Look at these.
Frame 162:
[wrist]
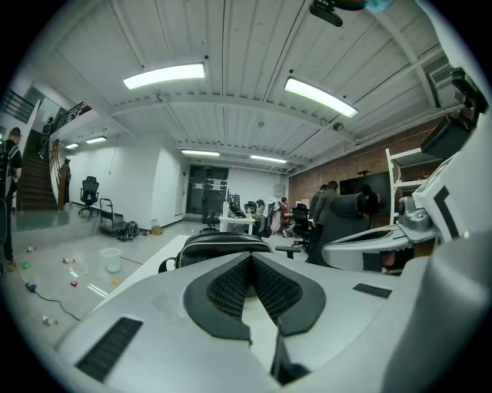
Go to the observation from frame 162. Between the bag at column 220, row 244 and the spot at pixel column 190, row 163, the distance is 535 cm.
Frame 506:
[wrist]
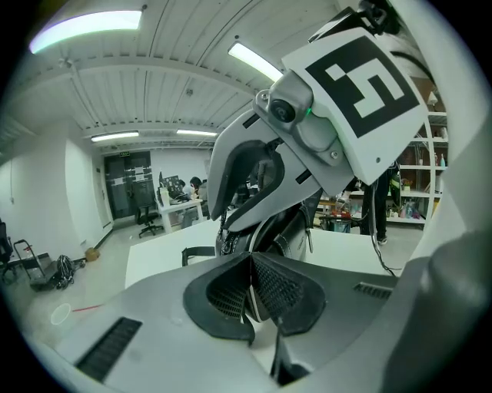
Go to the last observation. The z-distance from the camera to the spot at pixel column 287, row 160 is 11 cm.
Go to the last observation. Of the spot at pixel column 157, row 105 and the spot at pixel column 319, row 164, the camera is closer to the spot at pixel column 319, row 164.
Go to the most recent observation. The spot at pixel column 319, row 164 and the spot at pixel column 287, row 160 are 3 cm apart.
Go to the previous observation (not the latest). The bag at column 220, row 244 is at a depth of 27 cm.
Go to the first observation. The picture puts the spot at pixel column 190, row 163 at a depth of 471 cm.
